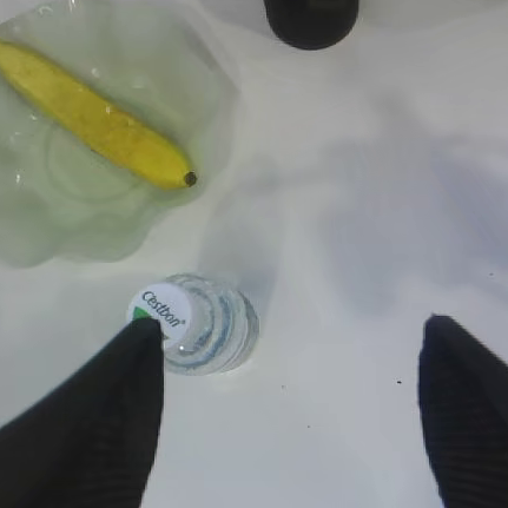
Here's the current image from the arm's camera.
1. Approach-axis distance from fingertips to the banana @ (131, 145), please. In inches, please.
12.3 in
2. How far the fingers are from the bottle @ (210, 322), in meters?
0.178 m
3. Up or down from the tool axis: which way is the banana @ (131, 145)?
down
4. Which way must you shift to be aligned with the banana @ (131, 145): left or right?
left
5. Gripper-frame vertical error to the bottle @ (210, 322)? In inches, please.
3.4 in down
